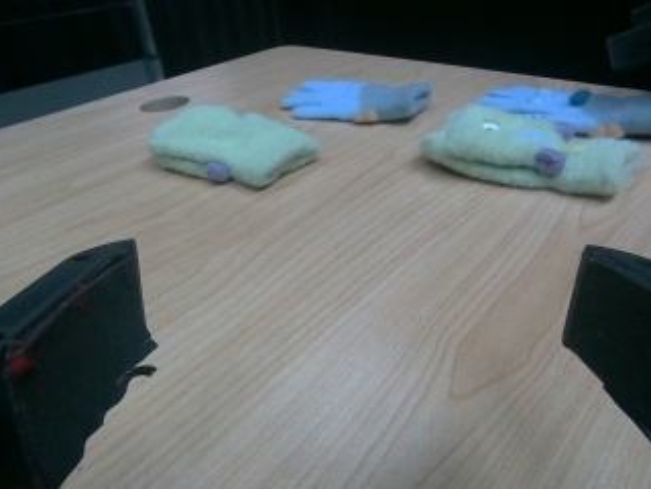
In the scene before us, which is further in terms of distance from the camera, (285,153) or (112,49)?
(112,49)

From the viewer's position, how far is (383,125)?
0.354 metres

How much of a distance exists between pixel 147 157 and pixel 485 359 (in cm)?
28.1

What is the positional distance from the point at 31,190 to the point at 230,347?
0.225 meters

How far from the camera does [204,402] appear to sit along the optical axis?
6.02 inches

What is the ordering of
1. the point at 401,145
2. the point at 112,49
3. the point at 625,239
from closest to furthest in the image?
the point at 625,239
the point at 401,145
the point at 112,49

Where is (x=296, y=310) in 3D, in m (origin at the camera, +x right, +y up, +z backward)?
(-0.013, -0.028, -0.188)

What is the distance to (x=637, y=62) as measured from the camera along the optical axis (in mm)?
330

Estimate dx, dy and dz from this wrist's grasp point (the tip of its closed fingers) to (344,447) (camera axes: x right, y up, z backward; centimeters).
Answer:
(0.0, -5.5, -2.3)

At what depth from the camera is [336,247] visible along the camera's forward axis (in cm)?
22.3

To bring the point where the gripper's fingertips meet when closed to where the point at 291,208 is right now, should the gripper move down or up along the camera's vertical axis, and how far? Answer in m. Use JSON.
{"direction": "up", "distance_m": 0.028}

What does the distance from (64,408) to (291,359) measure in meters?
0.106

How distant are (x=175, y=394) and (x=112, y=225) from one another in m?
0.137

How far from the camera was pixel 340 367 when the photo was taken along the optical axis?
162 mm

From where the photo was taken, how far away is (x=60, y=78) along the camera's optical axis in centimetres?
149.9

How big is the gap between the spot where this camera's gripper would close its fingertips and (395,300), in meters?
0.081

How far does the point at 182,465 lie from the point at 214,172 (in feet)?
0.620

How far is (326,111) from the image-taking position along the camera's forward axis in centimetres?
37.2

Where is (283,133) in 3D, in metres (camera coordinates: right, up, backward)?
(-0.029, 0.076, -0.301)

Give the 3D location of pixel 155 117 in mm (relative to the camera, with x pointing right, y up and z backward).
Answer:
(-161, 120, -412)

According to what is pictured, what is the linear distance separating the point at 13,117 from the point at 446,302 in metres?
1.660

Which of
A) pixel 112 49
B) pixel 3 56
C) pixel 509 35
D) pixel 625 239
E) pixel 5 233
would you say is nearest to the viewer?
pixel 625 239

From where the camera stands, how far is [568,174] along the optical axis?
9.84 inches

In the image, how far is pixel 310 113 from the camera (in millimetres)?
375

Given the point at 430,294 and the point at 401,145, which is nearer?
the point at 430,294

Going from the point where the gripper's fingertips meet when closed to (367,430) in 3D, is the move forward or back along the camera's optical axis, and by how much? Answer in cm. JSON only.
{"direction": "forward", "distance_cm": 2.7}

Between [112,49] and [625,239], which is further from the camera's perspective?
[112,49]
